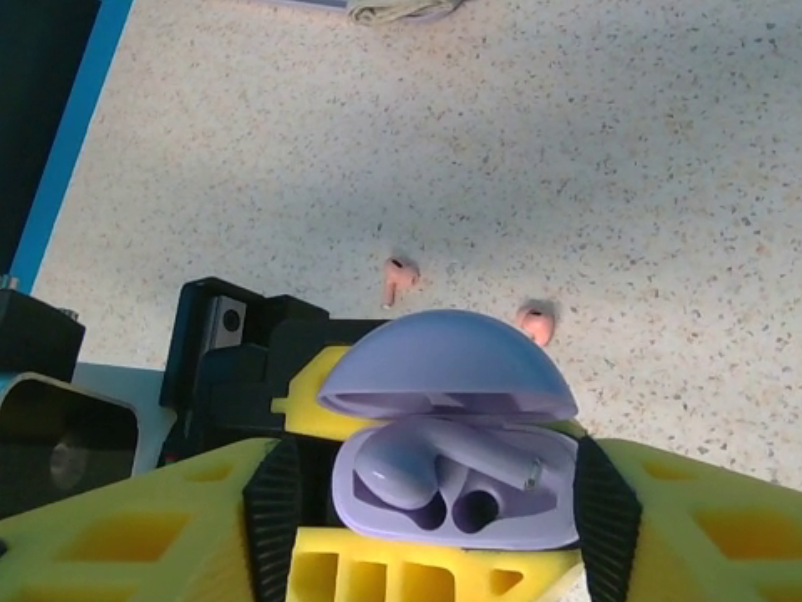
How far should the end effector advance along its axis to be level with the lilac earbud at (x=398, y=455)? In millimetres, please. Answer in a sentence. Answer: The along-axis distance from the fingertips to the lilac earbud at (x=398, y=455) works out to 21 millimetres.
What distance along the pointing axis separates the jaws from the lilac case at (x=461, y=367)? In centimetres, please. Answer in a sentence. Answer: Looking down the gripper's axis, the fingertips are behind the lilac case at (x=461, y=367) by 2 centimetres.
